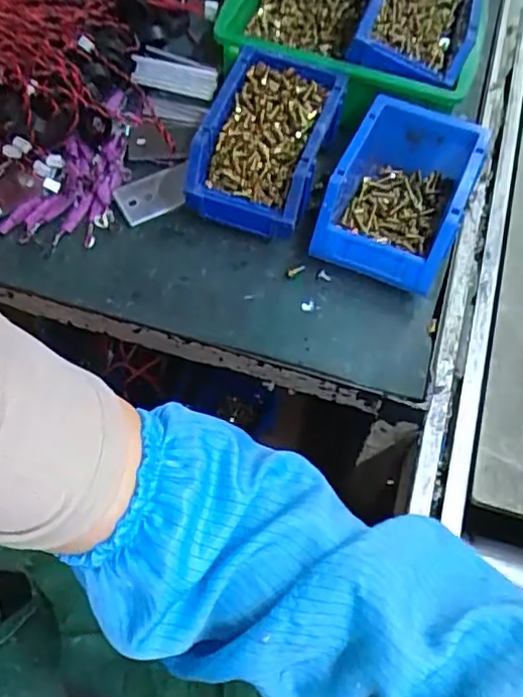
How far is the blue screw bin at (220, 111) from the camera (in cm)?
56.7
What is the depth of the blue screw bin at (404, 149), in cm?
56.0
